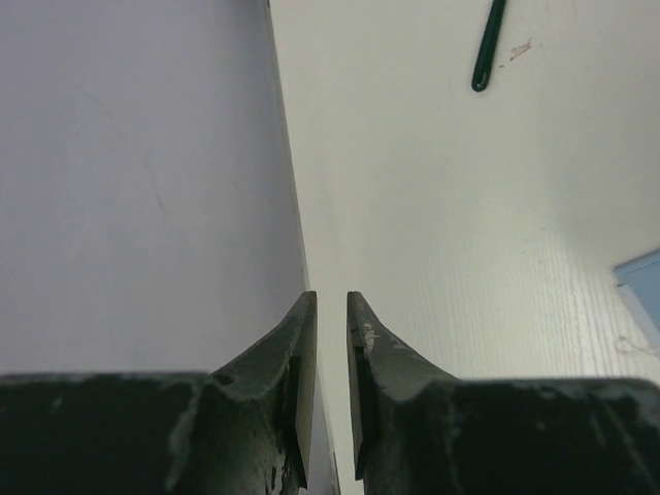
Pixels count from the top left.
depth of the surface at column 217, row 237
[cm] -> about 46.2 cm
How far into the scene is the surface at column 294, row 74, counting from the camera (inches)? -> about 18.7 in
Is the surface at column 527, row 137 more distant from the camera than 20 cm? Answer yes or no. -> yes
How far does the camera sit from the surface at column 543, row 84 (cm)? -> about 31.0 cm
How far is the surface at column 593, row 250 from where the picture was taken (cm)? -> about 29.6 cm
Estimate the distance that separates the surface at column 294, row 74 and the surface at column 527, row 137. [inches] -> about 11.0 in
